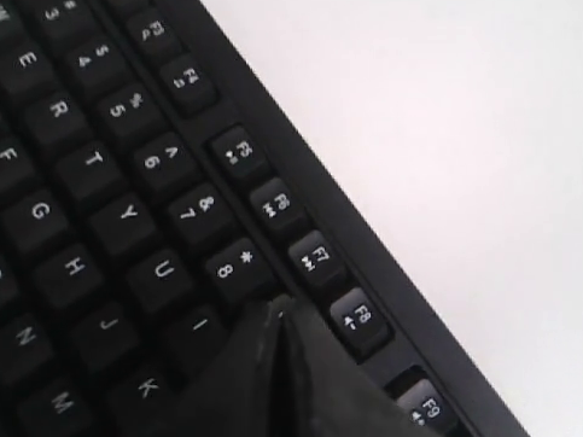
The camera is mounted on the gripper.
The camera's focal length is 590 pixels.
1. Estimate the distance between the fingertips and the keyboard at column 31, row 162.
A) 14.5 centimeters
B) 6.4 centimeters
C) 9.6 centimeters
C)
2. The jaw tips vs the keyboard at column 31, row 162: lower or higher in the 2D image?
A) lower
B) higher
A)
